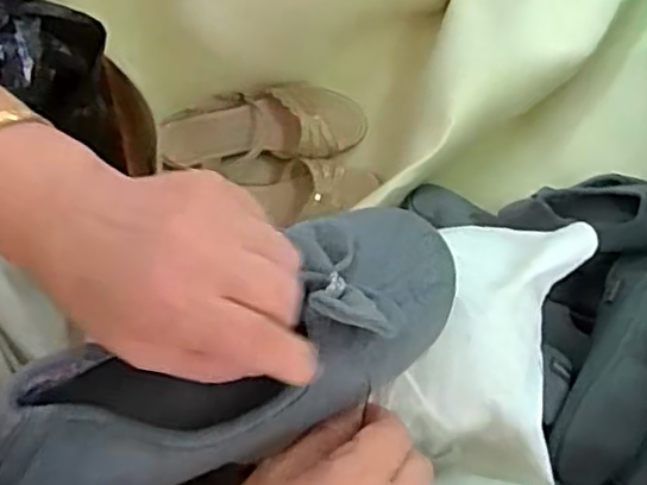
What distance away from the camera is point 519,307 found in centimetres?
40.7

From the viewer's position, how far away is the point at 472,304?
0.40m

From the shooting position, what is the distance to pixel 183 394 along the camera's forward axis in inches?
15.70

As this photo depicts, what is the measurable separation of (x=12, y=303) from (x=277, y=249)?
0.19 m

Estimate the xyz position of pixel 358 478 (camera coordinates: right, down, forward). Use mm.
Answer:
(17, 106, 326)

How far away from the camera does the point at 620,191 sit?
810 millimetres

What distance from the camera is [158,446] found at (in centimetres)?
34.3

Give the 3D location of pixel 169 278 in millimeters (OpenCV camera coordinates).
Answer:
(-58, 15, 296)

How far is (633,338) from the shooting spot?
0.67 m

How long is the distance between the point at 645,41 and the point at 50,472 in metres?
0.88

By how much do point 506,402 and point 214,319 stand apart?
190 mm

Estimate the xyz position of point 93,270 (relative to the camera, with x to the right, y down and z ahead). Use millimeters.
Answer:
(-90, 12, 308)

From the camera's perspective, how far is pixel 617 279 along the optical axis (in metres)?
0.74

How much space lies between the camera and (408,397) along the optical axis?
394mm

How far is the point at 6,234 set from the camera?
13.25 inches
